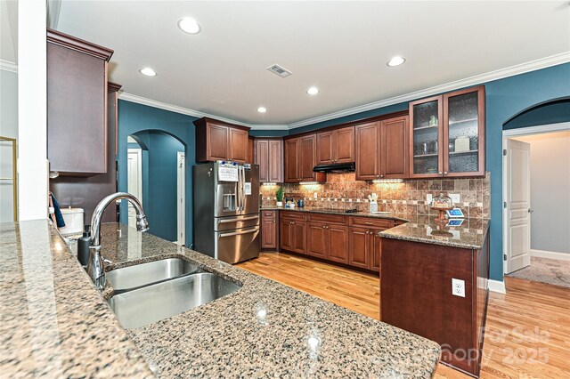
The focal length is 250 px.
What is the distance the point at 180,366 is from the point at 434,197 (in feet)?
12.9

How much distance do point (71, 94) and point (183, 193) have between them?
163 inches

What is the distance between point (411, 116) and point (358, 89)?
32.6 inches

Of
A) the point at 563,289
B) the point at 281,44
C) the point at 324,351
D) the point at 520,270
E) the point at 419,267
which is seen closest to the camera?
the point at 324,351

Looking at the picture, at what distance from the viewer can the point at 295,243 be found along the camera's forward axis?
472 cm

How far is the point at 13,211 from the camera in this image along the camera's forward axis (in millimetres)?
2412

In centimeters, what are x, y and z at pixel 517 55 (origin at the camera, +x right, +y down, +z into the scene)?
(250, -144, 270)

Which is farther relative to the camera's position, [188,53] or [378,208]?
[378,208]

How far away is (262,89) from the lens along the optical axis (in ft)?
11.8

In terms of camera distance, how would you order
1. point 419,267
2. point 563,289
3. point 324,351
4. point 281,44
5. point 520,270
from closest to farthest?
point 324,351 → point 419,267 → point 281,44 → point 563,289 → point 520,270

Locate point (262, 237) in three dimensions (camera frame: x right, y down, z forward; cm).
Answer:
(-45, 96, 499)

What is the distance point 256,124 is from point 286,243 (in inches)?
104

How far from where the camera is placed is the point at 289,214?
486 centimetres

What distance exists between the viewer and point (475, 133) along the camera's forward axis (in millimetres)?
3059

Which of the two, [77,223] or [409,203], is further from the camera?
[409,203]

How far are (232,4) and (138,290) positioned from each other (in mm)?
2063

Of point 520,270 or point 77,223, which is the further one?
point 520,270

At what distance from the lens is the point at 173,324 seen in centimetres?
69

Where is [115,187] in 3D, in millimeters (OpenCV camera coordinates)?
(-1952, -26, 2896)

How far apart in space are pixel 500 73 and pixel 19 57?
4.46 m

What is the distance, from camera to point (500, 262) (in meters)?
3.11

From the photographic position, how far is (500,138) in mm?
3109

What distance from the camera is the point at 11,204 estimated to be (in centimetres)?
244
